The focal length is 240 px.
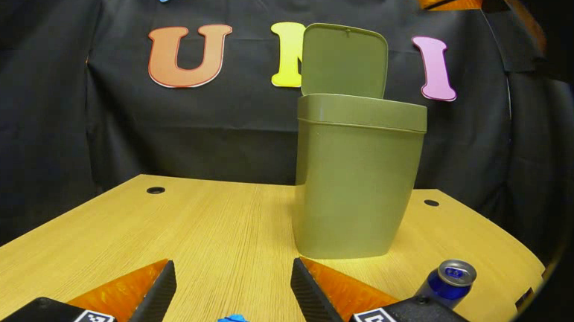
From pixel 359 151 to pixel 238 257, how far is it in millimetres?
244

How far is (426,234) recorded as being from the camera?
16.77 inches

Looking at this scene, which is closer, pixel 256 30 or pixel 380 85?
pixel 380 85

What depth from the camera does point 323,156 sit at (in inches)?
12.26

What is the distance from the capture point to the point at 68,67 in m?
0.495

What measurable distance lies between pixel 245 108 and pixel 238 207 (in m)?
0.386

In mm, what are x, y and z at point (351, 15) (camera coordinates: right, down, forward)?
(287, -627, 739)

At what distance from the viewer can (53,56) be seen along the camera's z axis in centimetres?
41.8

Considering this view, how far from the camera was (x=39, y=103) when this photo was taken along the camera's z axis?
16.26 inches

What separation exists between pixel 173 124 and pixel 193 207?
0.376 meters

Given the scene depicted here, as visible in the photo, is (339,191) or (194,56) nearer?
(339,191)

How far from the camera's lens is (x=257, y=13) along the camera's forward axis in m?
0.697

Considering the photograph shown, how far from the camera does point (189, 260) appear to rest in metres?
0.297

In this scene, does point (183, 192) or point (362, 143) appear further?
point (183, 192)

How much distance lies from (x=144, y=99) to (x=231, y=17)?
454mm

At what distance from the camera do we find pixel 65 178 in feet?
1.777

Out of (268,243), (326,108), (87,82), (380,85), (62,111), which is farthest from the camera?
(87,82)

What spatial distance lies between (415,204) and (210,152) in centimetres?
66.5

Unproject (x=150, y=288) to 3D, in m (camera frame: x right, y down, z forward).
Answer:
(-0.066, 0.075, 0.090)

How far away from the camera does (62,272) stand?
17.8 centimetres

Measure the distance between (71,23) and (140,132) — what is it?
1.927 ft

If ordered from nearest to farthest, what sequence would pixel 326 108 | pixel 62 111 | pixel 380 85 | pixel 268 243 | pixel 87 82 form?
pixel 326 108
pixel 268 243
pixel 380 85
pixel 62 111
pixel 87 82

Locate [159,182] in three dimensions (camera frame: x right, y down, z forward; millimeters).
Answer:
(-375, 72, 631)
